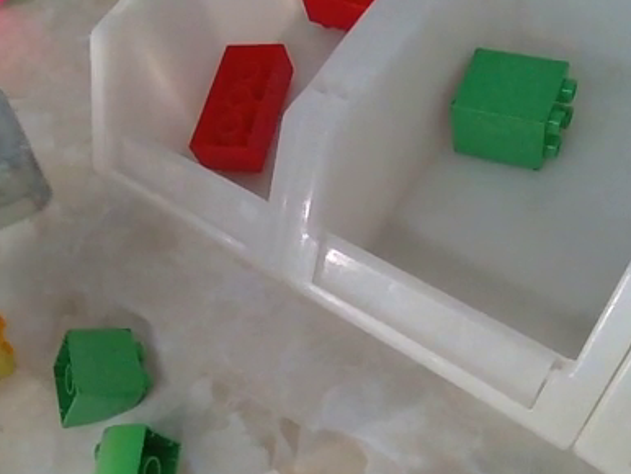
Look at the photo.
Operator: Can the camera see the tray right now? Write 1 for yes and 0 for no.
Robot: 1
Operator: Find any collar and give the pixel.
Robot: I can't find the collar in this picture.
